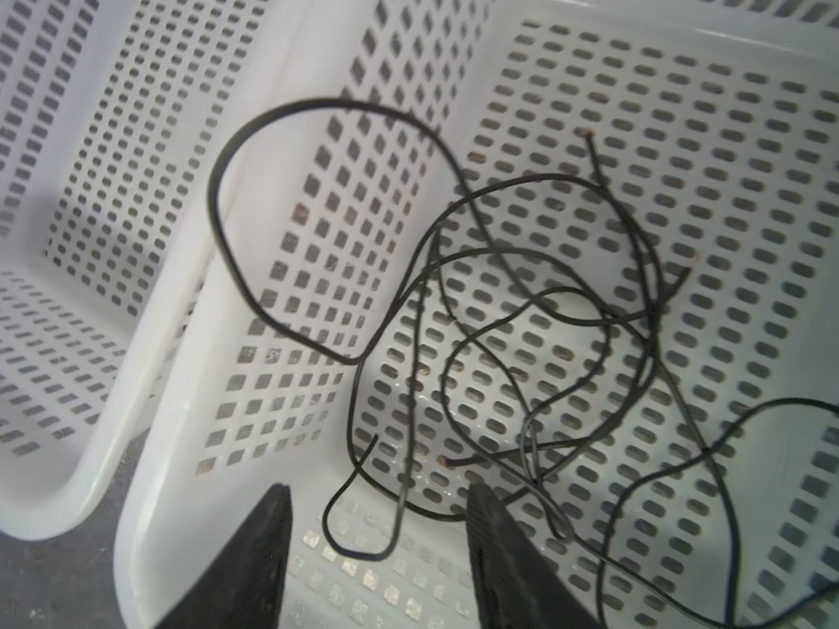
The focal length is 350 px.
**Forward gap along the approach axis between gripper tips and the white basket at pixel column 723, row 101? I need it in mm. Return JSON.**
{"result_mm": 133}

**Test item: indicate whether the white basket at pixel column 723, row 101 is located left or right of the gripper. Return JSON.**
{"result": "right"}

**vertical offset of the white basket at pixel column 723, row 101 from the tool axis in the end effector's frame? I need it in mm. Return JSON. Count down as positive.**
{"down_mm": -92}

